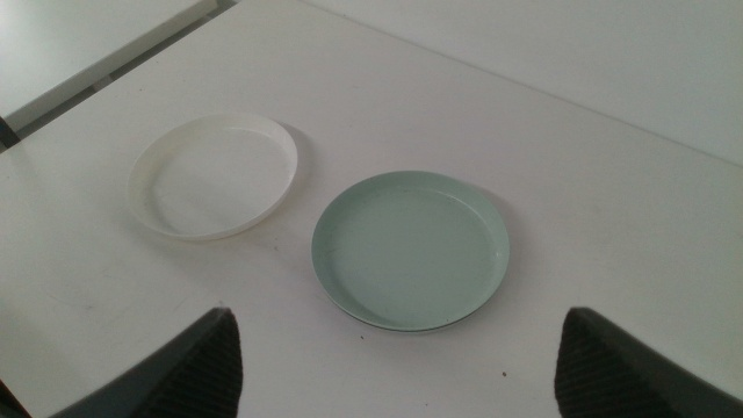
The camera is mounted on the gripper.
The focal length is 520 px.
how far forward must the claw go to be level with the green bowl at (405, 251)
Reply in plain English.
=> Depth-wise, along the approach, the green bowl lies in front of the fingers by 14.5 in.
Is the green bowl rightward of where the gripper currently is? Reply YES or NO.
=> YES
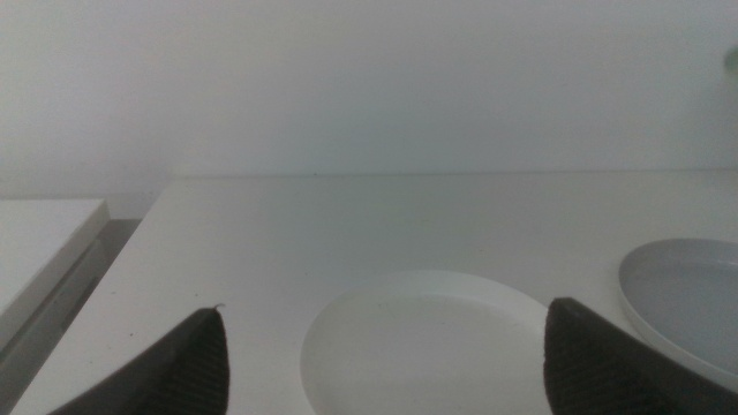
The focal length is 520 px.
how far forward must the claw go to be level with the white bowl at (427, 345)
Reply in plain English.
=> Depth-wise, along the approach, the white bowl at (427, 345) lies in front of the fingers by 8.6 in.
Is the white bowl at (427, 345) rightward of where the gripper currently is? Reply YES or NO.
=> YES
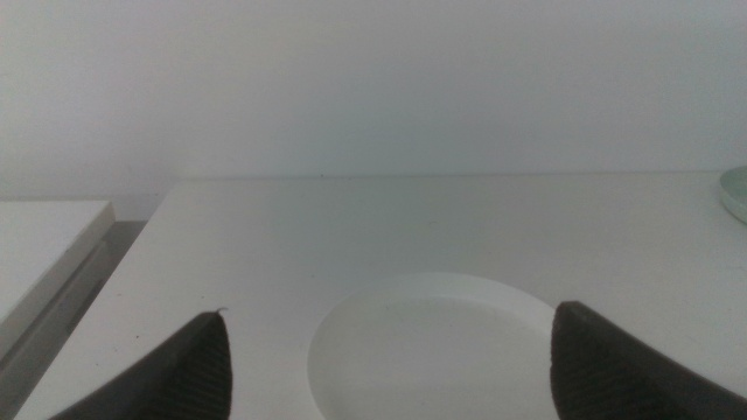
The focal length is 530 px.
how far forward must the claw go to be level with the white bowl at (432, 343)
Reply in plain English.
=> Depth-wise, along the approach, the white bowl at (432, 343) lies in front of the fingers by 8.8 in.
Is the white bowl at (432, 343) rightward of where the gripper currently is? Reply YES or NO.
=> YES
